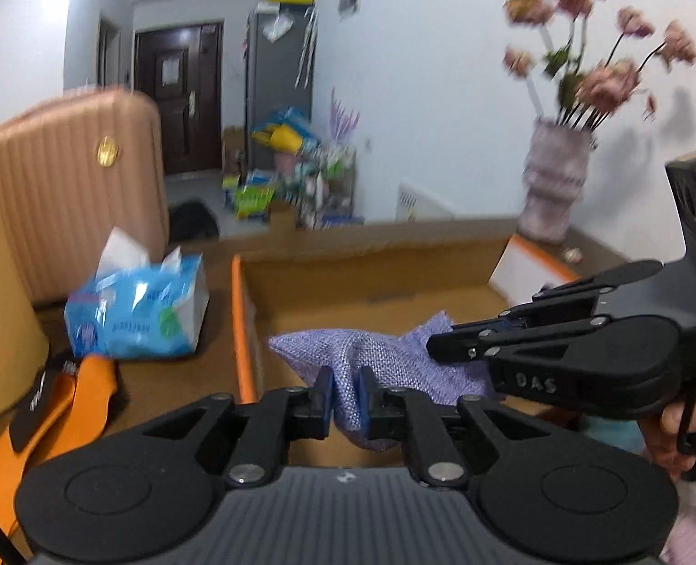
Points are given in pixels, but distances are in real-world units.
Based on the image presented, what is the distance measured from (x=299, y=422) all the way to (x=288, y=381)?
0.179 meters

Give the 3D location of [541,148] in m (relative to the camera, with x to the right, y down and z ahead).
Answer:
(0.361, -0.253, 0.527)

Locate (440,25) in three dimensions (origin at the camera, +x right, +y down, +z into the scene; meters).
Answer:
(0.360, -1.006, 1.016)

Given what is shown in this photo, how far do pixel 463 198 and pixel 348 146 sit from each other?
43.48 inches

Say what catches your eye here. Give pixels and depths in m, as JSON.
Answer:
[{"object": "open box", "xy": [371, 296], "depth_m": 0.368}, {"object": "tissue pack", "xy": [135, 307], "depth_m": 0.253}, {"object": "purple pouch", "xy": [385, 355], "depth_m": 0.167}, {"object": "counter", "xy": [176, 378], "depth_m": 0.256}, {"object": "vase", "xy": [554, 177], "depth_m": 0.525}, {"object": "orange strap", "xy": [83, 396], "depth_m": 0.209}]

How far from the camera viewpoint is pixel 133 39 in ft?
9.120

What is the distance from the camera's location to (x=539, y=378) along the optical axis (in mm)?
105

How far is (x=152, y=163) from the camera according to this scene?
333 millimetres

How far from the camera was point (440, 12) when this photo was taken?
3.234 feet

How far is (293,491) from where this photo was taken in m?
0.053

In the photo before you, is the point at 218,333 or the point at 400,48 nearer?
the point at 218,333

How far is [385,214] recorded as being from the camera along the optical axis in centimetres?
172.1

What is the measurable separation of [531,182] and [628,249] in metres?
0.312

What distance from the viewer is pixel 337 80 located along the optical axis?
2.041 meters

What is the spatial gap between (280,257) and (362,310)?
0.102 m

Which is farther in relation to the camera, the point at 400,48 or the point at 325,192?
the point at 325,192

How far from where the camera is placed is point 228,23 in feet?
10.438

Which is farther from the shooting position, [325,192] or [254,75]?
[254,75]
